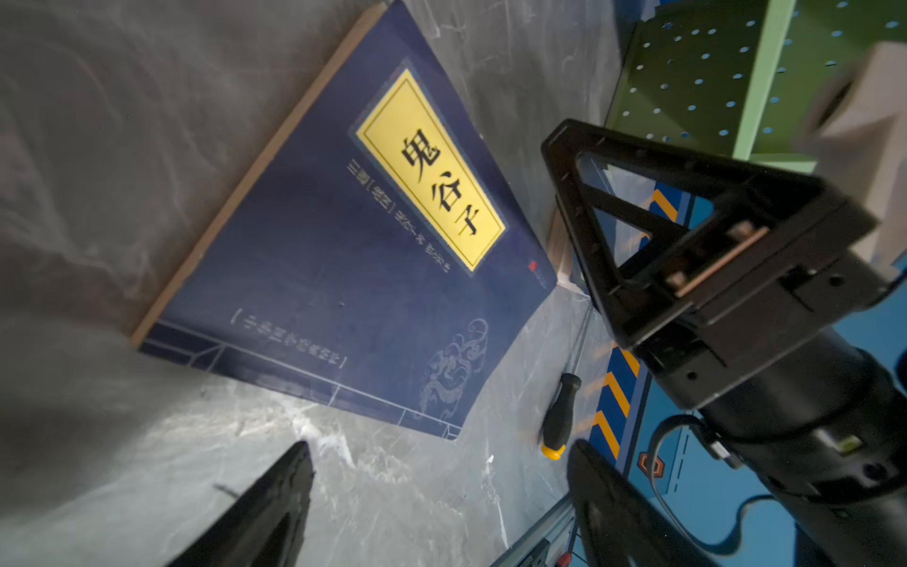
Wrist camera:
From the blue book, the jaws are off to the right as seen in the photo.
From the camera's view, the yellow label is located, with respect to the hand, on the left.
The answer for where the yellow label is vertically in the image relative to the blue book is up.
